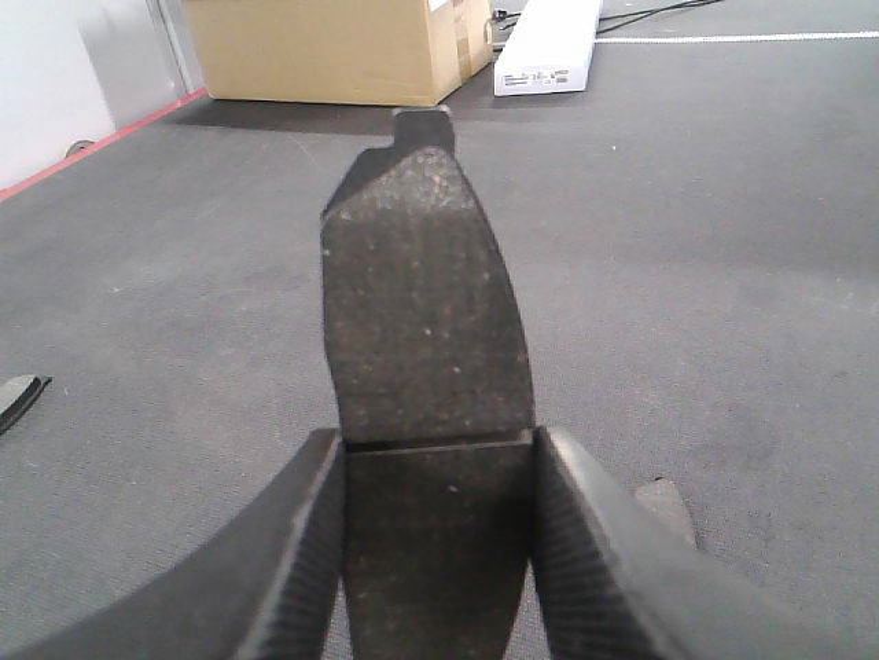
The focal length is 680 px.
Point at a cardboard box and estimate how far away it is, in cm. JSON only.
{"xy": [337, 47], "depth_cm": 105.8}
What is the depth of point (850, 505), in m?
0.384
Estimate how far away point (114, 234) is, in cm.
81.1
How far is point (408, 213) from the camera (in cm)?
10.9
